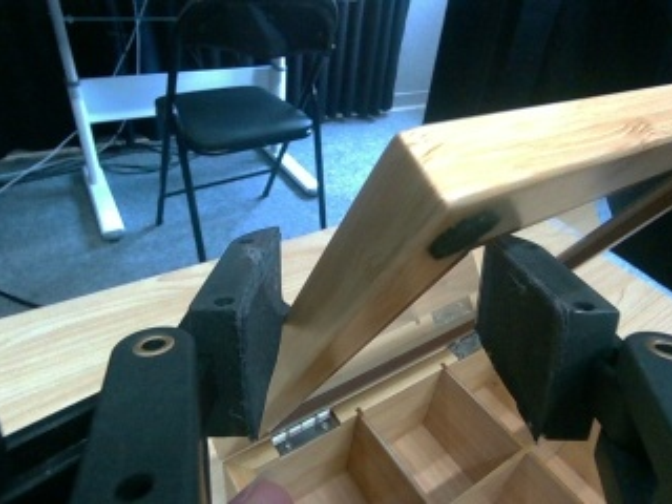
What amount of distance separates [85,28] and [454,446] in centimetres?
179.7

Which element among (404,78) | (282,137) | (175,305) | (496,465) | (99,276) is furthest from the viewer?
(404,78)

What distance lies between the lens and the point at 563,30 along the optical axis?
1.249 m

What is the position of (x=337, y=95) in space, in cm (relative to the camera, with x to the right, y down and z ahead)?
(0.6, -79.3, 230.9)

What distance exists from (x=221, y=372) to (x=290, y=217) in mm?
1578

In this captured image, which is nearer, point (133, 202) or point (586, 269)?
point (586, 269)

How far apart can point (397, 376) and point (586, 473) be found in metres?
0.159

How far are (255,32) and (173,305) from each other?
911mm

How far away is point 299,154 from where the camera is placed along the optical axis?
202.7 centimetres

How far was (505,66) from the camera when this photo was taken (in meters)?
1.326

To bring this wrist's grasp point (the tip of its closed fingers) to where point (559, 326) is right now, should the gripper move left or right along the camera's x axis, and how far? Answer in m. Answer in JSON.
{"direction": "right", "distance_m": 0.025}

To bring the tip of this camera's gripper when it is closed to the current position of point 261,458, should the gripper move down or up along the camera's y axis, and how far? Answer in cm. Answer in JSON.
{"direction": "down", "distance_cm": 10.2}

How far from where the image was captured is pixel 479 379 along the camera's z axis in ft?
1.147

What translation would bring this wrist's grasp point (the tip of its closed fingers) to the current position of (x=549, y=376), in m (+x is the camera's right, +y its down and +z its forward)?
(0.025, 0.013, -0.038)

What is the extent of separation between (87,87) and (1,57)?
37.0cm

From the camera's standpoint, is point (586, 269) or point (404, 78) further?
point (404, 78)

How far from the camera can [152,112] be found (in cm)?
164.0

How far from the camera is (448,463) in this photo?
31.9cm

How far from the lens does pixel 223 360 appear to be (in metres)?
0.077

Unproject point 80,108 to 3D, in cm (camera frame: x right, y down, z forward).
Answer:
(-80.7, -45.6, 144.2)

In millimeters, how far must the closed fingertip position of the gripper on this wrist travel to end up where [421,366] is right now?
203

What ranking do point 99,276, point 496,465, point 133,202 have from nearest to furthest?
point 496,465, point 99,276, point 133,202

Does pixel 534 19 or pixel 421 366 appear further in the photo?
pixel 534 19

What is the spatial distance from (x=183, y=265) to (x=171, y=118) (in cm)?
45.0

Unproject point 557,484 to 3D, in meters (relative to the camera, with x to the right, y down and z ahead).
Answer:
(0.120, 0.126, 0.244)

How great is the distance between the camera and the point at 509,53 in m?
1.294

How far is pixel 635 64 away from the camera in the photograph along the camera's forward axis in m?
1.123
